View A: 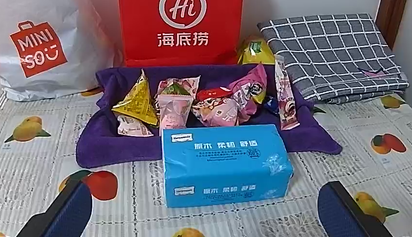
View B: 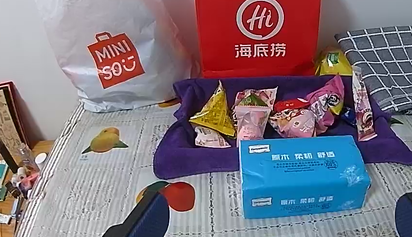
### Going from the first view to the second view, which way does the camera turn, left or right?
Left.

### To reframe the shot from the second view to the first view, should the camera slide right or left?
Right.

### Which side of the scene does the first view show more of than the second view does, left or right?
Right.

